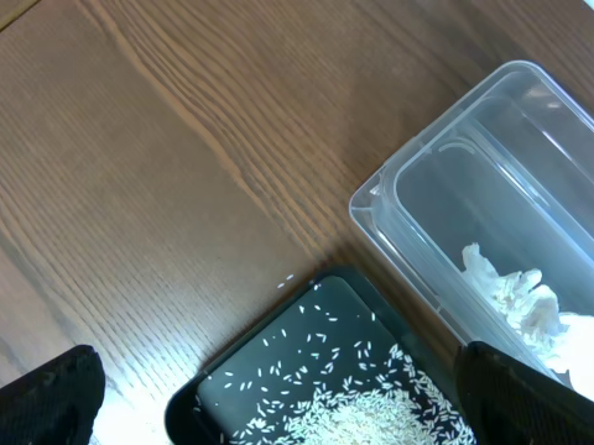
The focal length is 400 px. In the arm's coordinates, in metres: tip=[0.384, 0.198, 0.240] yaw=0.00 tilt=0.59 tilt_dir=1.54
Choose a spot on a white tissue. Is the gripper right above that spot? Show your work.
White tissue: at (572, 340)
Spot straight below the gripper: (268, 300)
Gap right in the image ≈ 0.227 m
Gap up in the image ≈ -0.025 m
Image right, in the arm's axes = (cos(yaw), sin(yaw)) = (cos(0.00), sin(0.00)) = (1.000, 0.000)
Image up, in the arm's axes = (-sin(yaw), cos(yaw)) = (0.000, 1.000)
Move = gap right × image right + gap up × image up = 0.227 × (1.000, 0.000) + (-0.025) × (0.000, 1.000) = (0.227, -0.025) m
Goal = tip + move = (0.384, 0.198) + (0.227, -0.025) = (0.611, 0.173) m
Distance to move = √(0.227² + (-0.025)²) = 0.228 m
Lined up (within 0.02 m)? 0.228 ≥ 0.02, so no
